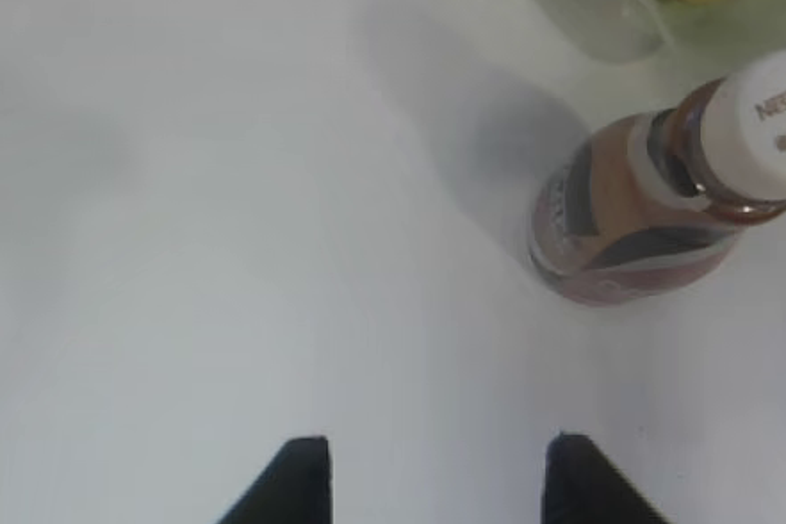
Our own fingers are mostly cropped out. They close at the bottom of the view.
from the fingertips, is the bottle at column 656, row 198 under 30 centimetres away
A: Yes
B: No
A
